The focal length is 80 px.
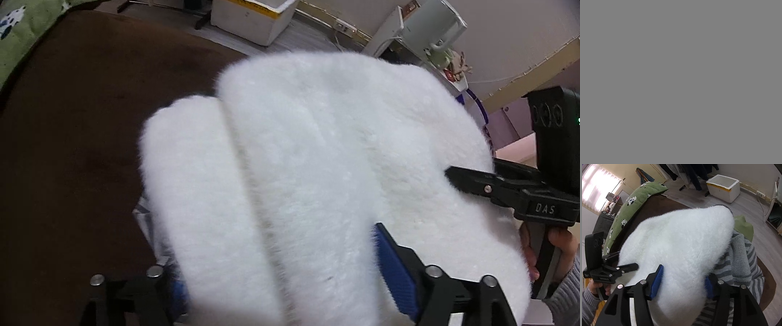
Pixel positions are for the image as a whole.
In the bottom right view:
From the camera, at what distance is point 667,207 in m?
0.417

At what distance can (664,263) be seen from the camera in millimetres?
112

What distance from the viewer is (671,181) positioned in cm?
181.1

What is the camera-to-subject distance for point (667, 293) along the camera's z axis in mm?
81

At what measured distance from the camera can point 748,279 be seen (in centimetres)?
9.3

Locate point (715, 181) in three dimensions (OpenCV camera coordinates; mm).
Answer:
(500, -954, 874)

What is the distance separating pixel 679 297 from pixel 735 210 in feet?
3.547

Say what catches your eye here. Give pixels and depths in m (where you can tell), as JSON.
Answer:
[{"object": "fleece", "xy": [679, 247]}, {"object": "green blanket", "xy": [632, 203], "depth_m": 0.546}, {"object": "white foam box", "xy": [723, 188], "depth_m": 0.703}, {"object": "grey striped sweater", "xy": [744, 262], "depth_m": 0.105}]

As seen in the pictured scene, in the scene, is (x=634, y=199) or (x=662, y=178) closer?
(x=634, y=199)

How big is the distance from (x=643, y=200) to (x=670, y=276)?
689 mm

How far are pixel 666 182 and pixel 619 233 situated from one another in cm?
220.7

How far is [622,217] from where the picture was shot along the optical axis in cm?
56.0

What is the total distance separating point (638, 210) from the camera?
0.585m

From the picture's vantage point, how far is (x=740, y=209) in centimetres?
75.8

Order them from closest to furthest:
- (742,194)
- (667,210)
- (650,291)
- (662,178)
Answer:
(650,291) → (667,210) → (742,194) → (662,178)

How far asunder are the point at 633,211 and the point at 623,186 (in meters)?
1.588

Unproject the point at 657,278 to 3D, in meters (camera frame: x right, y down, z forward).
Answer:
(-0.028, 0.037, 0.083)

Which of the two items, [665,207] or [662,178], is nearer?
[665,207]
